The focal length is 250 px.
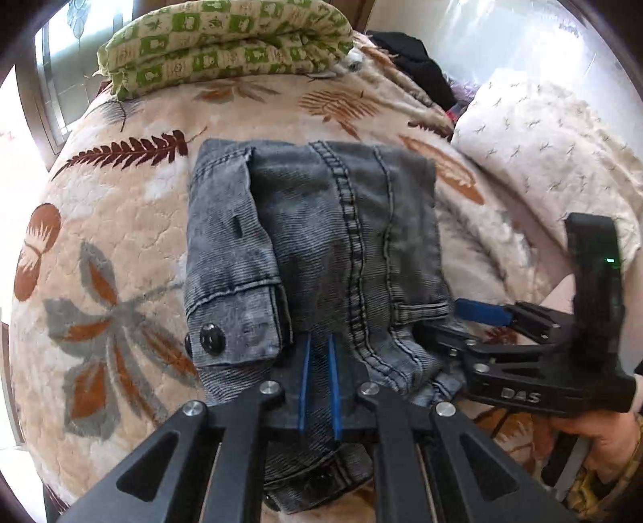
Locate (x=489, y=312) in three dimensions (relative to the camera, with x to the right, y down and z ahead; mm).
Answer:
(147, 31, 174)

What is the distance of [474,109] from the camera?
0.295 meters

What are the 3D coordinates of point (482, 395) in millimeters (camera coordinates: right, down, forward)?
(88, 64, 99)

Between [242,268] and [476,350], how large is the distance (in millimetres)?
134

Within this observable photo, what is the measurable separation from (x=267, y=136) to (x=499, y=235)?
333 millimetres

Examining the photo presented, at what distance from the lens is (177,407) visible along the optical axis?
0.115 meters

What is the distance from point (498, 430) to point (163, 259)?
32.1 cm

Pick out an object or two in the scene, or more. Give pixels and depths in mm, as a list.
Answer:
- folded grey jeans (322, 225): 112 mm

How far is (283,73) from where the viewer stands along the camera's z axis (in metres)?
0.351

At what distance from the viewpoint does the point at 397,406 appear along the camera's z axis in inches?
2.62

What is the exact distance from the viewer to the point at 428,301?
153 millimetres

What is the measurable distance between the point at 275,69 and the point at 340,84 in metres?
0.127

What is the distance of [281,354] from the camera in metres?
0.098

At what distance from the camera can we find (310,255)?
10.8cm

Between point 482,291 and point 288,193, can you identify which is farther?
point 482,291

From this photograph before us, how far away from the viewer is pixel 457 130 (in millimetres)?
334

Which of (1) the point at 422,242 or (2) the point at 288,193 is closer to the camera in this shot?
(2) the point at 288,193
